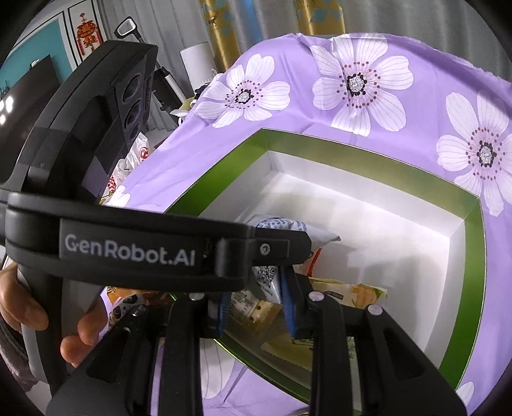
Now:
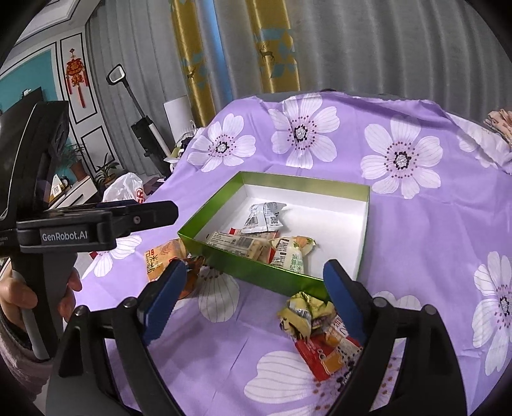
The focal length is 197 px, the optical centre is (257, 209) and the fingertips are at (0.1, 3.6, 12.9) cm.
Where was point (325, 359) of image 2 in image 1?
out of view
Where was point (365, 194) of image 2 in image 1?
[471, 207]
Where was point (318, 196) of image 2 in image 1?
[393, 191]
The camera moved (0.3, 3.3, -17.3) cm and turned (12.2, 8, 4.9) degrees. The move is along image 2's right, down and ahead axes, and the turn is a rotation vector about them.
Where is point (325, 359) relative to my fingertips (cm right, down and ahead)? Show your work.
Same point in image 1: out of view, so can't triangulate
Depth ≈ 15.4 cm
Right of the camera ≈ 7.2 cm
Down from the camera ≈ 16.0 cm
Offset = (right, down, depth) - fingertips = (7.2, 16.0, 15.4) - (0.1, 3.6, 12.9) = (7.1, 12.4, 2.5) cm
Between the fingers? no
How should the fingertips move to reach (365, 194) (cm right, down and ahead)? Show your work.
Same point in image 1: (471, 207)
Lens distortion: too large to triangulate
Depth ≈ 30.5 cm
Right of the camera ≈ 19.0 cm
Down from the camera ≈ -2.6 cm
Offset = (right, down, depth) - fingertips = (19.0, -2.6, 30.5) - (0.1, 3.6, 12.9) = (18.9, -6.2, 17.6) cm
Between the fingers? no
